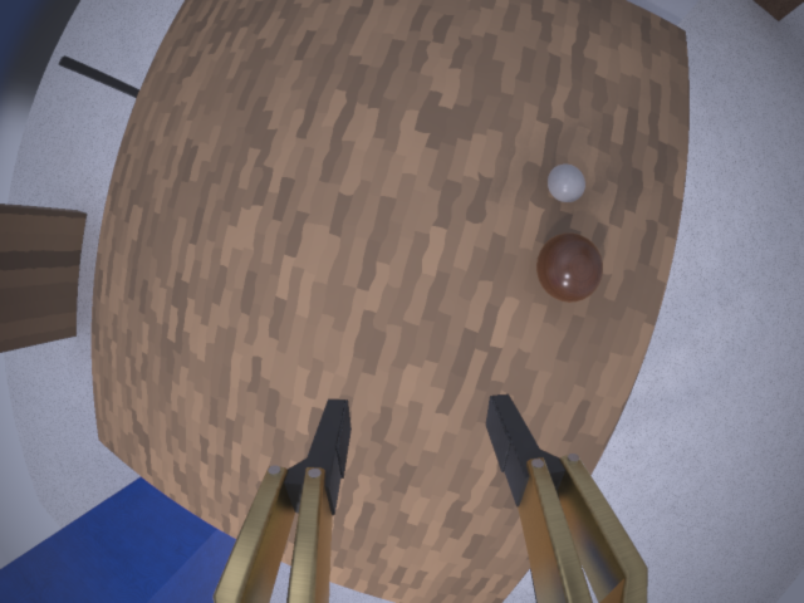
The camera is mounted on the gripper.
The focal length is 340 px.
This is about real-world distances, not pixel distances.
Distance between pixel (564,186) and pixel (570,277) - 3.9 inches
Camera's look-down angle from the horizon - 80°
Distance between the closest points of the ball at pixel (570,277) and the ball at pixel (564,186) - 1.4 inches
